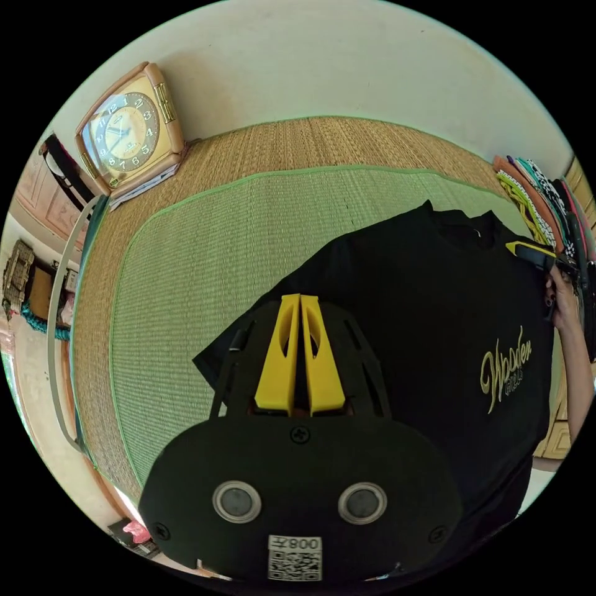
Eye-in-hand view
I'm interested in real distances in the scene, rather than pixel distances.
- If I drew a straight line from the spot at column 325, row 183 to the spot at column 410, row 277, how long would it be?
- 7.3 inches.
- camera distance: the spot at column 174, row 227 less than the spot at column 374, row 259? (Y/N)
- N.
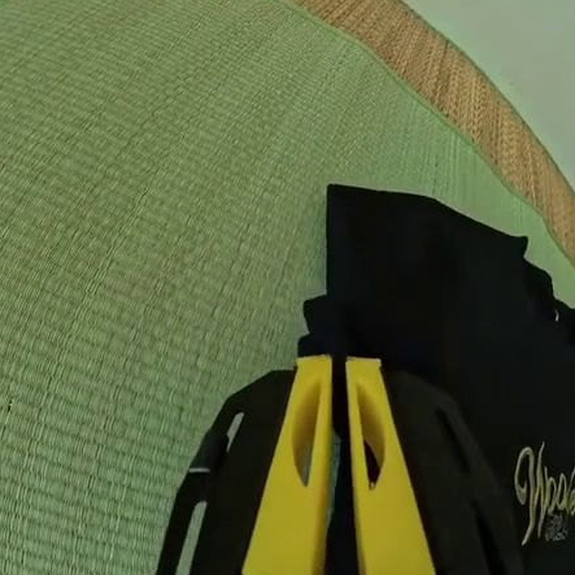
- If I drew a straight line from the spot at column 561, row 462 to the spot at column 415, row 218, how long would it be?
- 12.5 inches.
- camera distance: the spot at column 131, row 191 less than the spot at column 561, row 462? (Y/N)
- Y.
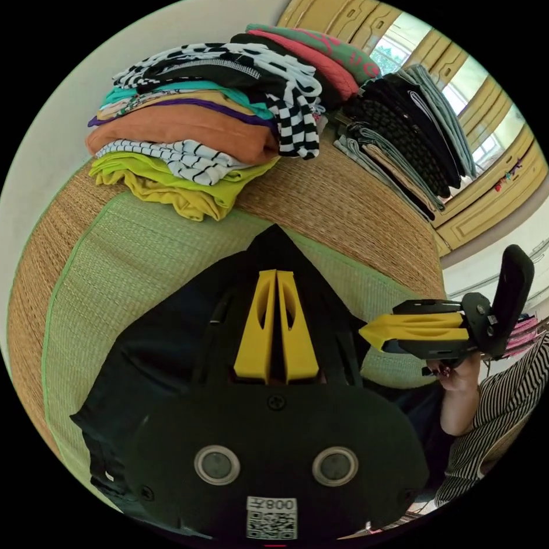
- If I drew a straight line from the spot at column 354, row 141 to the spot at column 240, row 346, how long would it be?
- 22.6 inches.
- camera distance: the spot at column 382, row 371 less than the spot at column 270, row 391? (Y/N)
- N.
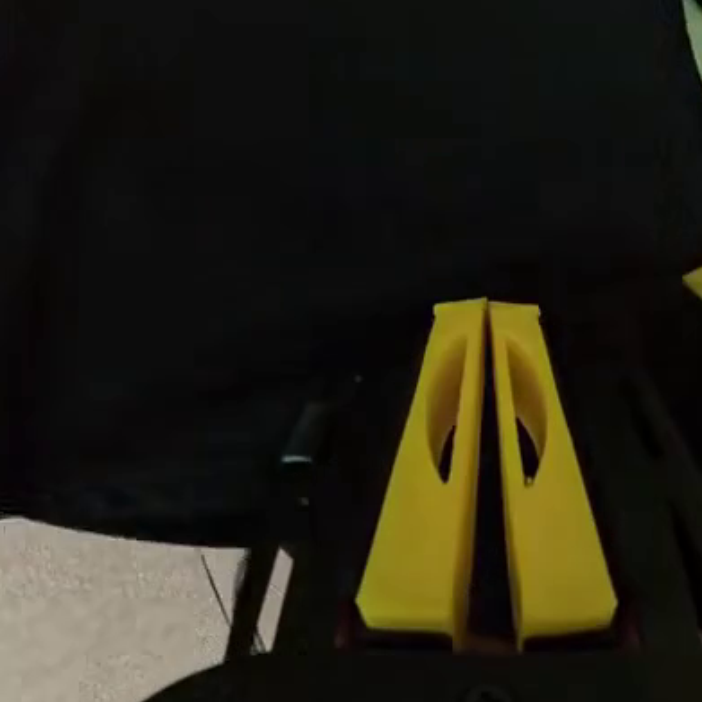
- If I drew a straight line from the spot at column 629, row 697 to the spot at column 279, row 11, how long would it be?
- 10.4 inches.
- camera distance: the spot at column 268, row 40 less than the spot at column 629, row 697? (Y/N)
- N.
